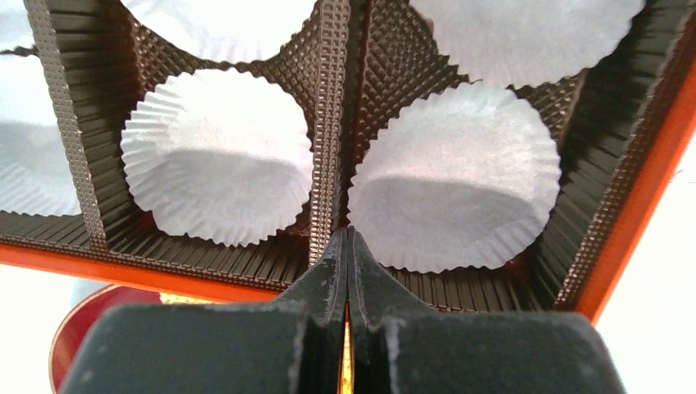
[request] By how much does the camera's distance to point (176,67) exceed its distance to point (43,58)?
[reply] 28mm
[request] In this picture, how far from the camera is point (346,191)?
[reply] 152mm
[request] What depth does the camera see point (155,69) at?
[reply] 157mm
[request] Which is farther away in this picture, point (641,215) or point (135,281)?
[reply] point (135,281)
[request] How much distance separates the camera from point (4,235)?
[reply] 168mm
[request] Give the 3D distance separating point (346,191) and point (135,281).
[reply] 102mm
